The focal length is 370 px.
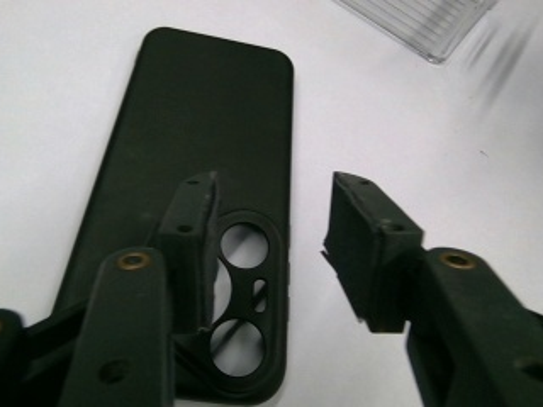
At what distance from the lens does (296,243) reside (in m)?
0.16

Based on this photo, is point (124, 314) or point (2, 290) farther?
point (2, 290)

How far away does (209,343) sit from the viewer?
0.390 ft

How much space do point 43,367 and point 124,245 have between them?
0.07 meters

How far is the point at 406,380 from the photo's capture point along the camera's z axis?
0.461ft

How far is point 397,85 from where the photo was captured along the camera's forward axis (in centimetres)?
21.8

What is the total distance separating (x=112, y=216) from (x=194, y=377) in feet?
0.21

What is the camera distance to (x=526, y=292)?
172 millimetres

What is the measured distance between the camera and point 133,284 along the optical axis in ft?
0.22

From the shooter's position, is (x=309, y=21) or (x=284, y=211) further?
(x=309, y=21)

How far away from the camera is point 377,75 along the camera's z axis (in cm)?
21.9

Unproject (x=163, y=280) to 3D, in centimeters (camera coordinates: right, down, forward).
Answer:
(-2.0, 1.4, 6.8)

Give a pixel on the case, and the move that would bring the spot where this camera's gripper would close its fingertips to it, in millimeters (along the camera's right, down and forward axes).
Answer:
(206, 128), offset (-32, -35, 48)

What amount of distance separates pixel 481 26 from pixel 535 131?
9.3cm

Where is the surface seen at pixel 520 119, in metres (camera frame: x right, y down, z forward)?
(0.149, -0.051, 0.229)

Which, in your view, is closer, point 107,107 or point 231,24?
point 107,107

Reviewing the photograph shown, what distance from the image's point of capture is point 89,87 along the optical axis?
16.9 cm

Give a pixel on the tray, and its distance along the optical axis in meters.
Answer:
(426,26), 0.250 meters

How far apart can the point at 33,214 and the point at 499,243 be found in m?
0.21
